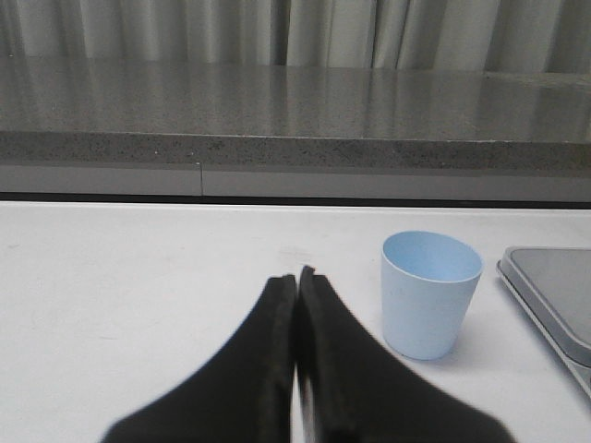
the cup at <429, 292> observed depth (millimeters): 321
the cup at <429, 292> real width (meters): 0.07
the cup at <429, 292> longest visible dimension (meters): 0.10
